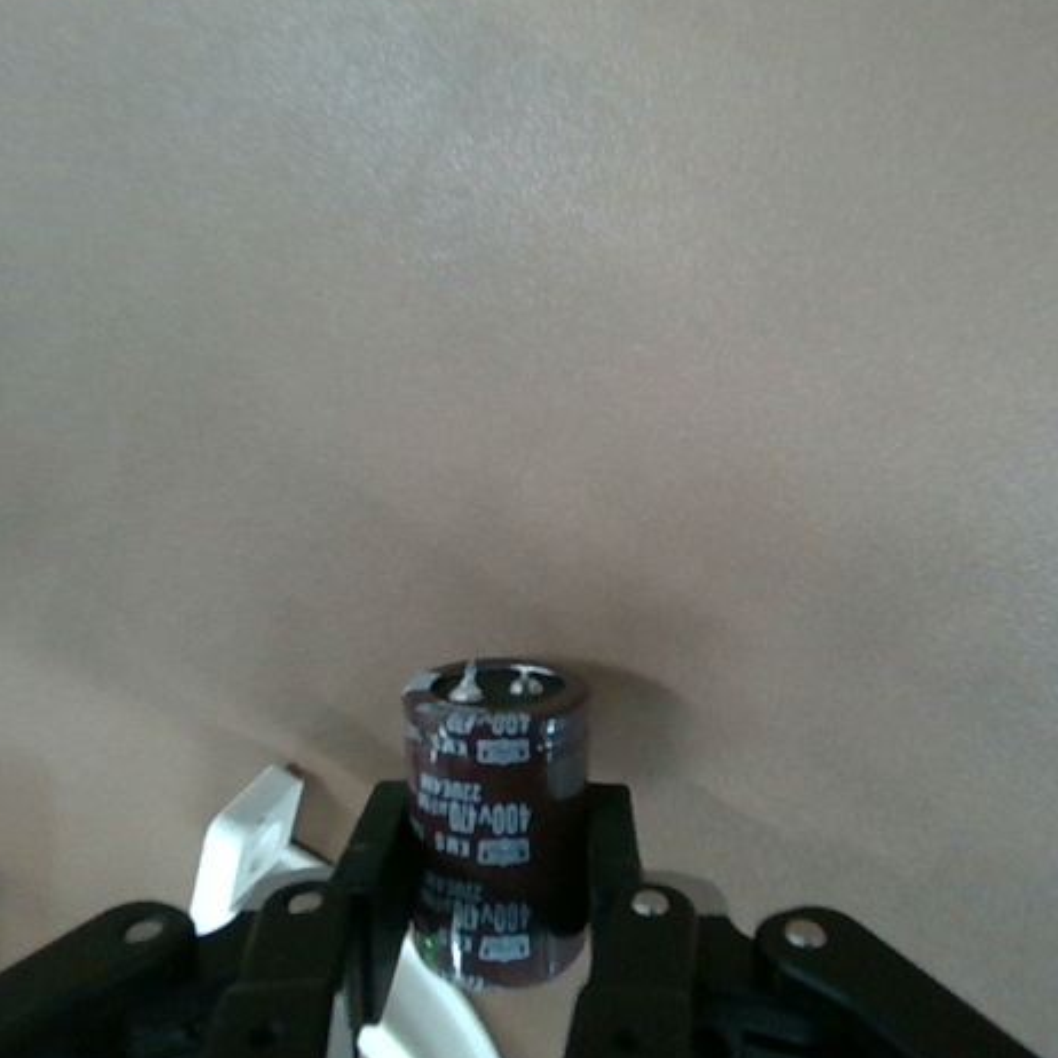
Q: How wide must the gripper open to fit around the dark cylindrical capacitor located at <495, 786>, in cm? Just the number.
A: 2.9
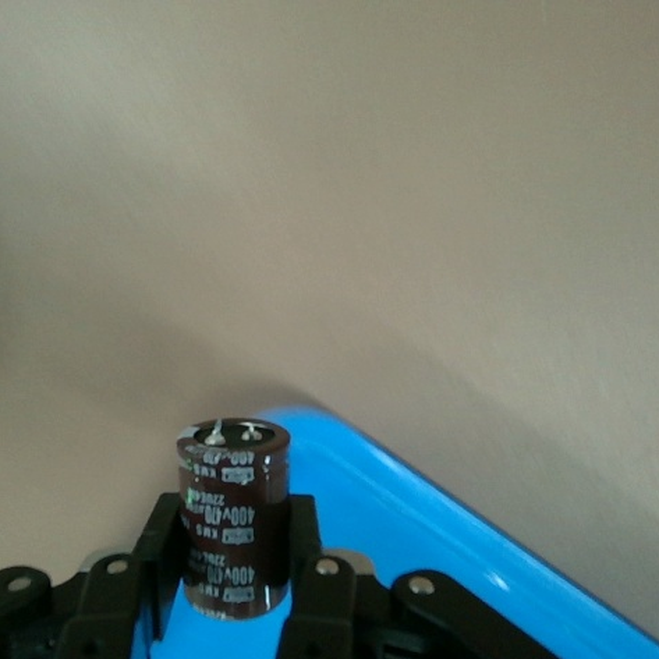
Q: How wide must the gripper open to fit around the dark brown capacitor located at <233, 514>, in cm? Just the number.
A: 2.8
